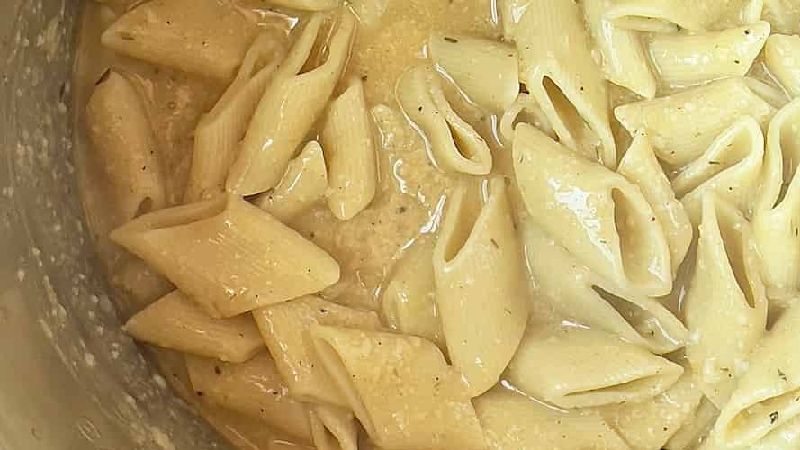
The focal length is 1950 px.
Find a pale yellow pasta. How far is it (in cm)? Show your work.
Location: (228, 256)
Edge pixels: (112, 232), (340, 275)
Apparent size = √((340 − 112)² + (275 − 232)²) = 232 px
Actual size ≈ 5.0 cm
Distance from the camera = focal length × actual size ÷ apparent size = 1950 × 5.0 ÷ 232 = 42.0 cm
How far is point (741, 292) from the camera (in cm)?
42.9
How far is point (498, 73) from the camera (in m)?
0.438
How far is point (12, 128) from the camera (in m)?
0.405
